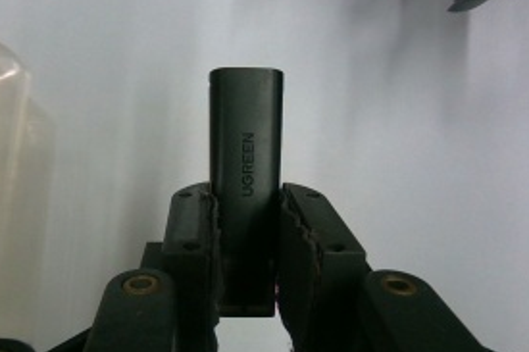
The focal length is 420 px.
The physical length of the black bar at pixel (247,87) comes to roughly 52mm.
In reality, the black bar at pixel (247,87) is 14mm wide.
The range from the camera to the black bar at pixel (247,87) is 87mm.
